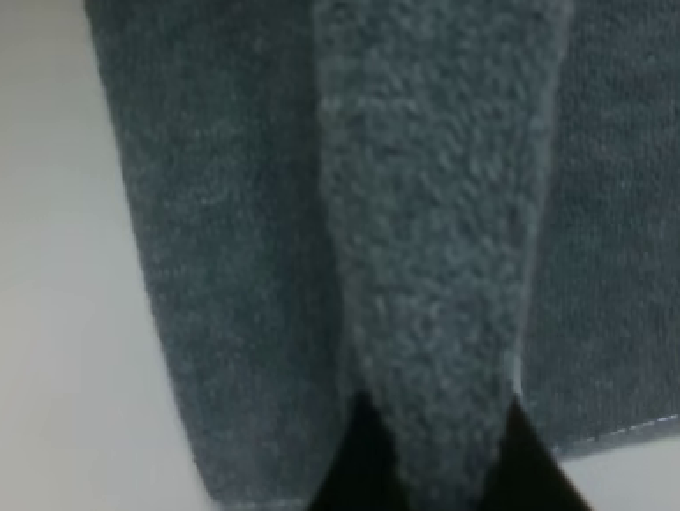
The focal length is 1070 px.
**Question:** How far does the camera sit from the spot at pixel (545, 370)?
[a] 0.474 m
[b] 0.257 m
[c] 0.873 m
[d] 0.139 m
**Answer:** [b]

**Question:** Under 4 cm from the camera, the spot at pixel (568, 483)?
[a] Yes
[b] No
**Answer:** [b]

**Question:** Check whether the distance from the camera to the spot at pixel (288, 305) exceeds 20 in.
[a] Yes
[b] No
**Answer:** [b]

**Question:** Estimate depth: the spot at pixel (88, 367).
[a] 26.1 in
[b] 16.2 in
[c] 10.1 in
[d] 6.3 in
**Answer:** [c]

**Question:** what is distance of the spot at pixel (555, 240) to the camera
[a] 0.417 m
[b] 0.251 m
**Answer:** [b]

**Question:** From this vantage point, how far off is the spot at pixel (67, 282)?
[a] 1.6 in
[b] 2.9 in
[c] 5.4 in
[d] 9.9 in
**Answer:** [d]

